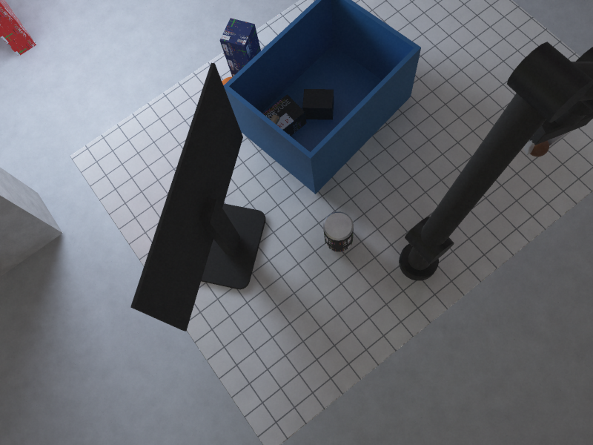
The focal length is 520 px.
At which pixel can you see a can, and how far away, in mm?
(338, 231), 1267 mm

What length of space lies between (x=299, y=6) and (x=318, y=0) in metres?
0.29

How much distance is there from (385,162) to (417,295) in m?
0.37

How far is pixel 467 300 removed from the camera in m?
1.95

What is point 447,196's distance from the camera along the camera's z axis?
983mm

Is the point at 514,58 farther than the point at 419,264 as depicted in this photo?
Yes

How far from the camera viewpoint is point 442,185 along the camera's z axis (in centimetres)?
139.8

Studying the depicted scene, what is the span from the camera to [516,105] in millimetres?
740

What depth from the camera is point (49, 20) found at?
8.381 feet

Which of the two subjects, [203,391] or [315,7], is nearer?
[315,7]

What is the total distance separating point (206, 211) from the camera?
1129mm

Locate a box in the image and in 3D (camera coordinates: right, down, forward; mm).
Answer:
(239, 44), at (-147, -461, 1356)

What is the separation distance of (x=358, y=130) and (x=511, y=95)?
18.71 inches

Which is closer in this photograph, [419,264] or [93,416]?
[419,264]

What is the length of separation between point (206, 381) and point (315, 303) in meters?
0.81

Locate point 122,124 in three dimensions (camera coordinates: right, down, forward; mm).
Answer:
(-514, -290, 1548)

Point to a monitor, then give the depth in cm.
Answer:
[201,218], 112.5 cm

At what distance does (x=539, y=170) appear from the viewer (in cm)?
138.9

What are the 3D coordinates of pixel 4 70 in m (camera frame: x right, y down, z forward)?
(-1.380, -0.717, 2.478)

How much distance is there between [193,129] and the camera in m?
1.00
